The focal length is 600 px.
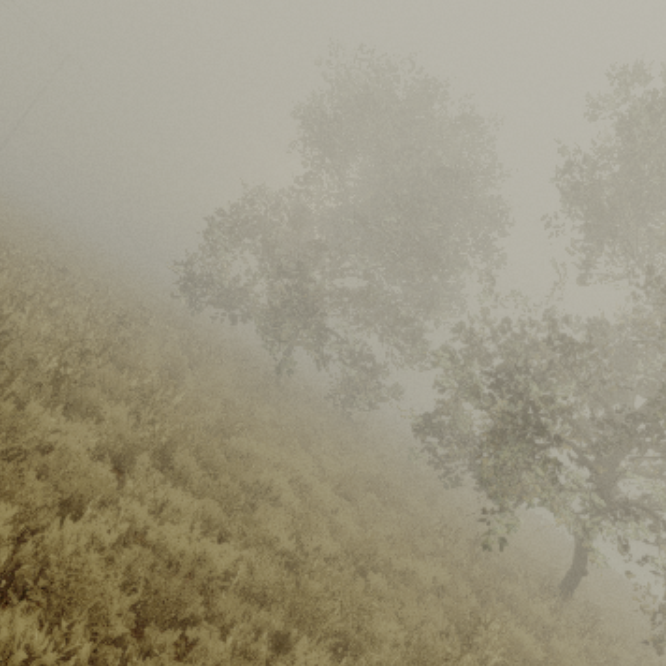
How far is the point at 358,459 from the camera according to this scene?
15969 millimetres

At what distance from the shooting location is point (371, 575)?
8.72 meters

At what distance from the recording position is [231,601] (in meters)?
5.71

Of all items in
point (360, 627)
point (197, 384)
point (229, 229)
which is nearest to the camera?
point (360, 627)

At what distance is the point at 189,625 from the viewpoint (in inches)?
226

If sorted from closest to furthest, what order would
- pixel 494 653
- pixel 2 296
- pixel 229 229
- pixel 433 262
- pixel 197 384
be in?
pixel 494 653 → pixel 2 296 → pixel 197 384 → pixel 433 262 → pixel 229 229

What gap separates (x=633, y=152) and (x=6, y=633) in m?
15.2

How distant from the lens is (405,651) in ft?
23.3

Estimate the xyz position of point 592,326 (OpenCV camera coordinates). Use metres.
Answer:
(7.46, -0.22, 16.68)

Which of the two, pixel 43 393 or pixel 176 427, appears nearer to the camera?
pixel 43 393

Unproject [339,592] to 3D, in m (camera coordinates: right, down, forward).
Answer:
(0.11, 3.09, 7.48)

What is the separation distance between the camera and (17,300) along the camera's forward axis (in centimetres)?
1154

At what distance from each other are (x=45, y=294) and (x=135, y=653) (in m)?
10.7

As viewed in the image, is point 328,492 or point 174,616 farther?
point 328,492

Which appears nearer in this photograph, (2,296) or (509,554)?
(2,296)

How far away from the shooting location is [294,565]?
8.42m

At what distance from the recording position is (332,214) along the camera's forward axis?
92.6 ft

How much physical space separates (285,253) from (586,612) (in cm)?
1571

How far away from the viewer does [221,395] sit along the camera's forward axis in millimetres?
15076

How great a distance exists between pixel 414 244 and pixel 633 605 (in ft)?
47.0

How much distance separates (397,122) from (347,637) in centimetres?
2061

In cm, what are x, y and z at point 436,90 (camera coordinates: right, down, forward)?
(444, -1027, 2431)
